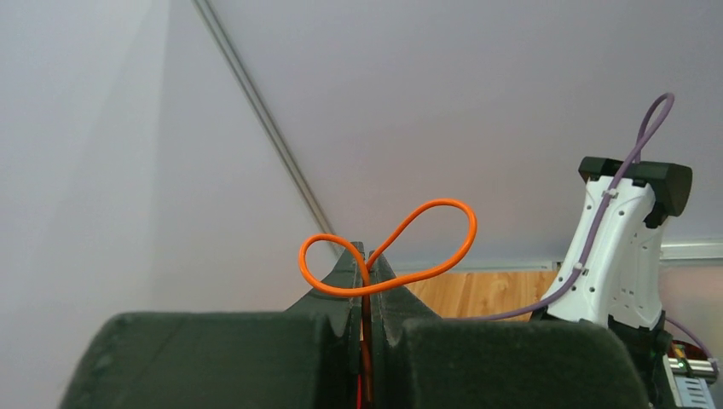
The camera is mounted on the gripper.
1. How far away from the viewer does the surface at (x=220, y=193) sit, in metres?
0.85 metres
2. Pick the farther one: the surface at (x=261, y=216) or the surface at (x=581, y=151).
the surface at (x=261, y=216)
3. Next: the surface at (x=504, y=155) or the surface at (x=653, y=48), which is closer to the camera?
the surface at (x=653, y=48)
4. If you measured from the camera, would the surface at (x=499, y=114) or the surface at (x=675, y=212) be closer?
the surface at (x=675, y=212)
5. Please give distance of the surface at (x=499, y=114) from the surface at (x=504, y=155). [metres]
0.10 metres
